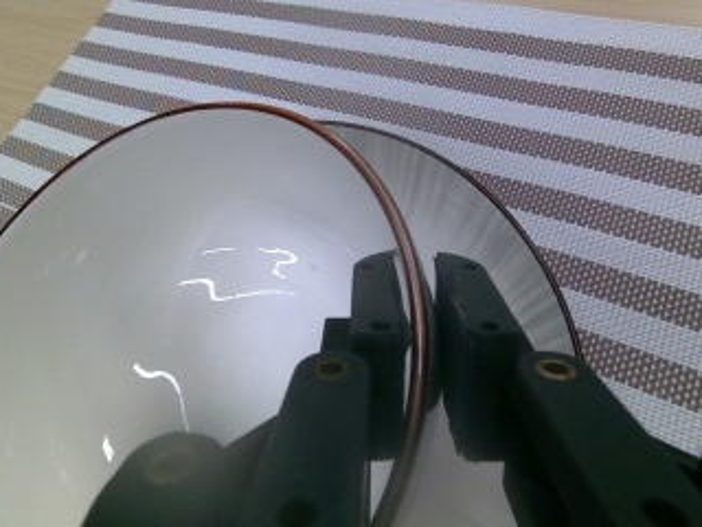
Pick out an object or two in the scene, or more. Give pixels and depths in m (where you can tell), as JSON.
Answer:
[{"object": "bowl", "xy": [161, 330], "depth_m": 0.187}, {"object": "plate", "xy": [490, 253]}]

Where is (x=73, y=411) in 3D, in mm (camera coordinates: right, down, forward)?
(-100, 54, 176)

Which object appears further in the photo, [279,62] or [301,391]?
[279,62]

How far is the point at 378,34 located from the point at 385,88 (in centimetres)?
3.3

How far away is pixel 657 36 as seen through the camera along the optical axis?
177 millimetres

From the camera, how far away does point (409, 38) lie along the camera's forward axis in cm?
21.1

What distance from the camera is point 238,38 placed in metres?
0.241

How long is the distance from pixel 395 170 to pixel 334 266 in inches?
1.54

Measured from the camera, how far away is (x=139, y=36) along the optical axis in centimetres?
26.4

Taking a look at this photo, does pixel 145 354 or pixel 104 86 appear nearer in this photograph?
pixel 145 354

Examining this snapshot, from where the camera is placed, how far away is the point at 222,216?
17.8 cm

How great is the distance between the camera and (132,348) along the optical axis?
0.186m

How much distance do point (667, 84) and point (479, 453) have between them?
0.534ft

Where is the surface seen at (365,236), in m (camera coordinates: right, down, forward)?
(0.004, -0.008, 0.144)

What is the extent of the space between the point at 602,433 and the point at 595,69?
169mm

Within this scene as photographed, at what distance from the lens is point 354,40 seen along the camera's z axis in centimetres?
21.9

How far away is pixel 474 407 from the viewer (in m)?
0.078

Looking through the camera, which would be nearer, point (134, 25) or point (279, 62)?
point (279, 62)
